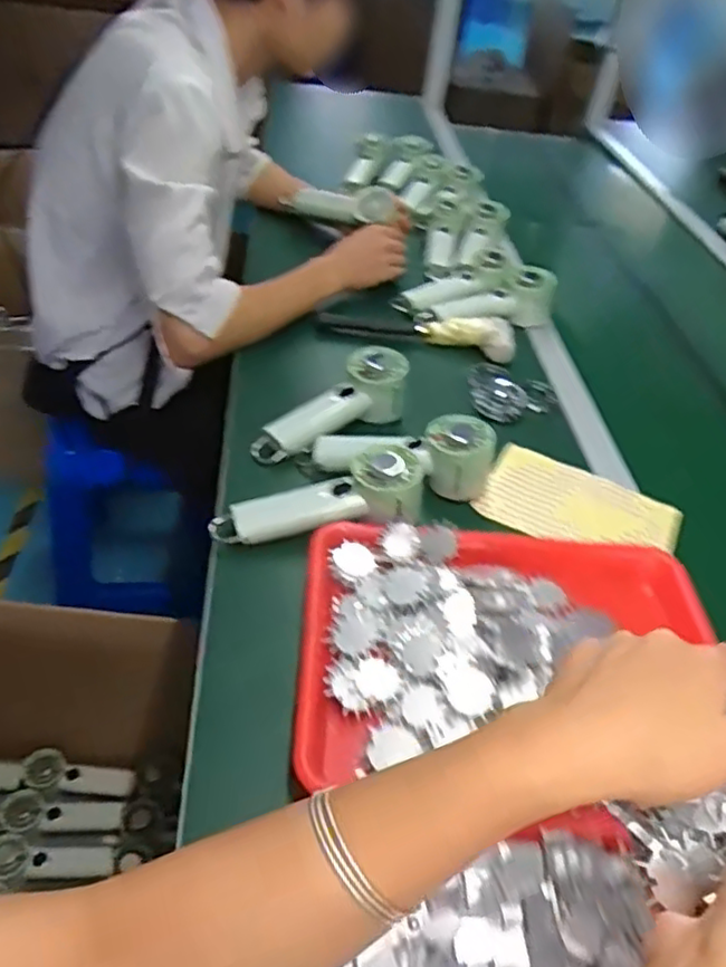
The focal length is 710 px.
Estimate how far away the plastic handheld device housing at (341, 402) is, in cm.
78.0
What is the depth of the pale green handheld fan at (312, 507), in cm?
66.9
